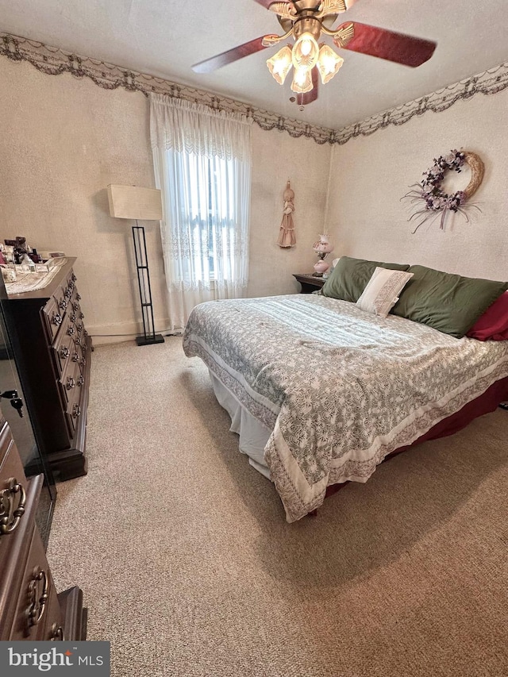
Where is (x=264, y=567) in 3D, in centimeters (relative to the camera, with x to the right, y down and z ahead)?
(4, 95, 117)

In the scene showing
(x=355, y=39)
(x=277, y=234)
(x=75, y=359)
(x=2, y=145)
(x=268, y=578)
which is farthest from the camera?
(x=277, y=234)

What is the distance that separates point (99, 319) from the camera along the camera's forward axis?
10.5ft

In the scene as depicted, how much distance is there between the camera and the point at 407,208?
311 centimetres

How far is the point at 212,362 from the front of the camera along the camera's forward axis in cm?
210

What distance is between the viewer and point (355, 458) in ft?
4.33

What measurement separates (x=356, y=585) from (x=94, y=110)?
155 inches

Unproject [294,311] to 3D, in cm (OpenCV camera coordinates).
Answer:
(33, -22, 234)

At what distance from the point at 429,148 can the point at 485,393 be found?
8.00 feet

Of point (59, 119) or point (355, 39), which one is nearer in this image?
point (355, 39)

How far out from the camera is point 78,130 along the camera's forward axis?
264cm

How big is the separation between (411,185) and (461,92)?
77 centimetres

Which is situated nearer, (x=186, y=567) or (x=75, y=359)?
(x=186, y=567)

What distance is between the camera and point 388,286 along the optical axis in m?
2.49

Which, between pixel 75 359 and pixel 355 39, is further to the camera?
pixel 75 359

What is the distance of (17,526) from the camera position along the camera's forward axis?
54cm

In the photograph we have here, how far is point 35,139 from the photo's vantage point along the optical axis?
2.52 meters

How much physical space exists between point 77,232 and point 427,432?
3.44 metres

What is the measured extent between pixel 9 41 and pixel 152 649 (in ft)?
13.0

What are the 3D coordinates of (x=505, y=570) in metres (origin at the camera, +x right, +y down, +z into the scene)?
(1.05, 0.96, 1.19)

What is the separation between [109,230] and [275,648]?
3.37 metres

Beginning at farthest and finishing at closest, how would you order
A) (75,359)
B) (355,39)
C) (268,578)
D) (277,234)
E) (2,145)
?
(277,234)
(2,145)
(75,359)
(355,39)
(268,578)

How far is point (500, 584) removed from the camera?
1.14m
